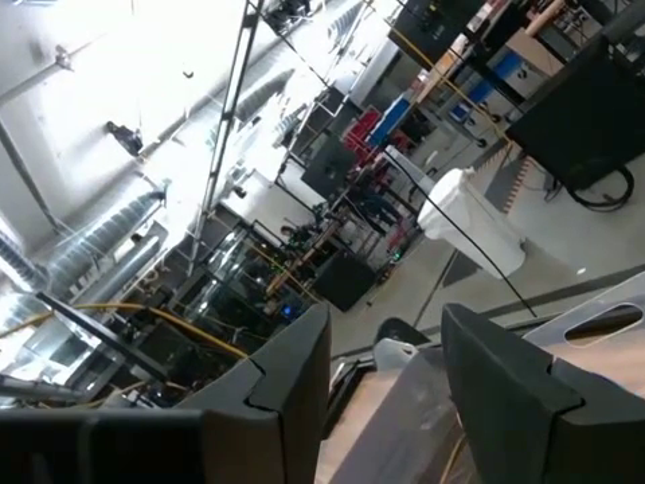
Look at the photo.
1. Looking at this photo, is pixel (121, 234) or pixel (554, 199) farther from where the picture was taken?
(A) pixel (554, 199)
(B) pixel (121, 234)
B
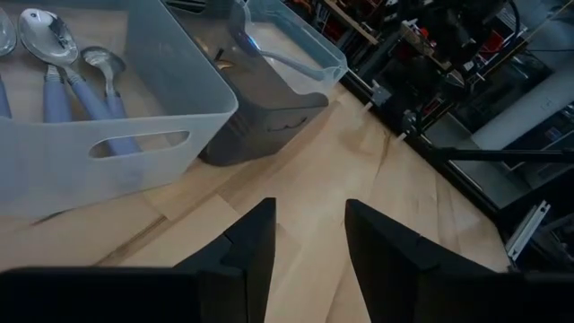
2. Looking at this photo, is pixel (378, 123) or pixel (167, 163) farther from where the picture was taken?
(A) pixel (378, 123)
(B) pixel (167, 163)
A
